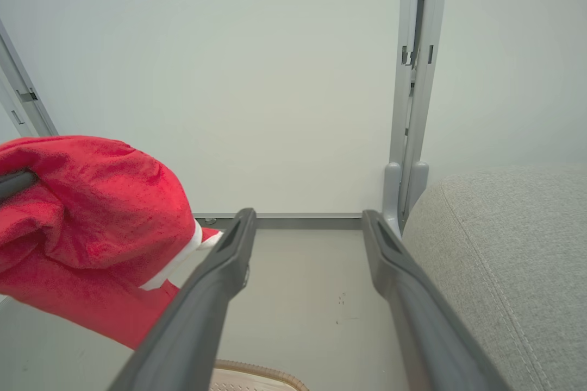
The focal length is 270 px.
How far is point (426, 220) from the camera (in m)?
0.390
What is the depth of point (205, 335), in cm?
6.6
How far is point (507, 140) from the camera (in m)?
0.612
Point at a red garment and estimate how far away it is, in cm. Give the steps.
Location: (85, 235)
Edge pixels: (44, 310), (111, 140)
Size in the image = sqrt((111 - 44)**2 + (310 - 140)**2) = 183 px
Physical size ~ 12.7 cm
Distance = focal length * physical size / size in the image = 270 * 12.7 / 183 = 18.7 cm
